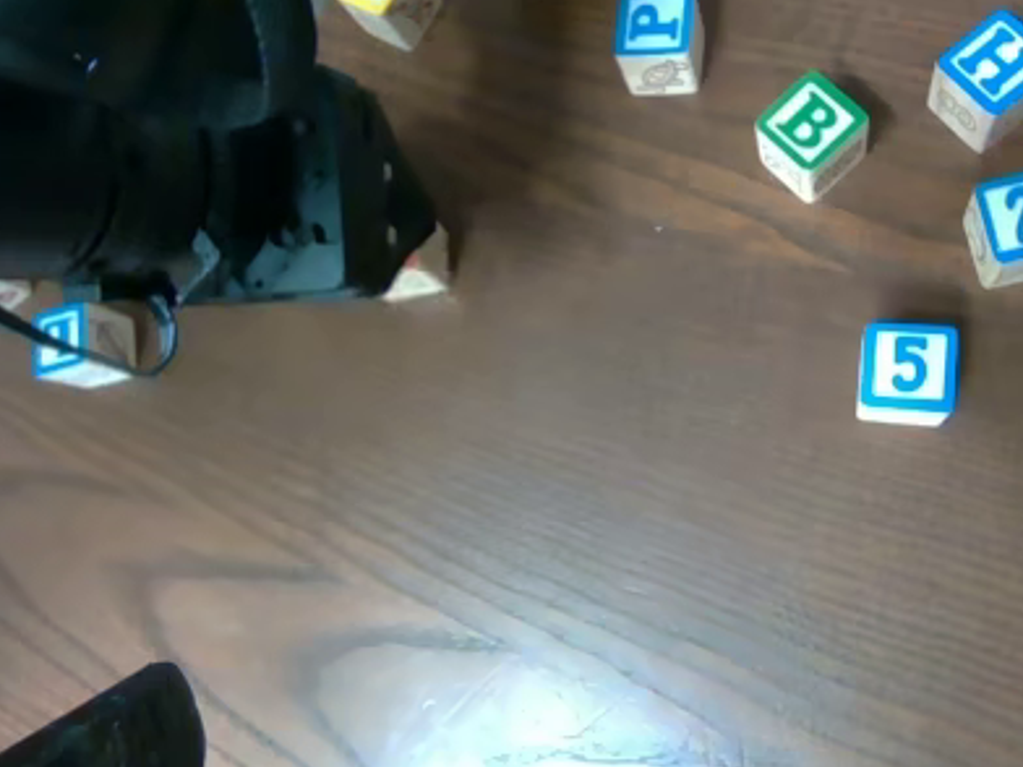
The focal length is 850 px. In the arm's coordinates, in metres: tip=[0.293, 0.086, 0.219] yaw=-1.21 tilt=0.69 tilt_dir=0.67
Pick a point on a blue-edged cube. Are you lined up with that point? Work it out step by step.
Blue-edged cube: pixel (909, 353)
Going straight down, the gripper lands at: (750, 630)
Gap right in the image: about 0.058 m
Gap up in the image: about 0.090 m
Image right, in the arm's axes = (cos(yaw), sin(yaw)) = (cos(-1.21), sin(-1.21)) = (0.353, -0.936)
Image up, in the arm's axes = (-sin(yaw), cos(yaw)) = (0.936, 0.353)
Move = gap right * image right + gap up * image up = 0.058 * (0.353, -0.936) + 0.090 * (0.936, 0.353) = (0.105, -0.023) m
Goal = tip + move = (0.293, 0.086) + (0.105, -0.023) = (0.398, 0.063) m
Distance to move = sqrt(0.105^2 + (-0.023)^2) = 0.107 m
Lined up (within 0.02 m)? 0.107 >= 0.02, so no
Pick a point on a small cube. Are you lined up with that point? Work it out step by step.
Small cube: pixel (810, 129)
Going straight down, the gripper lands at: (750, 630)
Gap right in the image: about 0.031 m
Gap up in the image: about 0.175 m
Image right, in the arm's axes = (cos(yaw), sin(yaw)) = (cos(-1.21), sin(-1.21)) = (0.353, -0.936)
Image up, in the arm's axes = (-sin(yaw), cos(yaw)) = (0.936, 0.353)
Move = gap right * image right + gap up * image up = 0.031 * (0.353, -0.936) + 0.175 * (0.936, 0.353) = (0.175, 0.033) m
Goal = tip + move = (0.293, 0.086) + (0.175, 0.033) = (0.468, 0.119) m
Distance to move = sqrt(0.175^2 + 0.033^2) = 0.178 m
Lined up (within 0.02 m)? 0.178 >= 0.02, so no
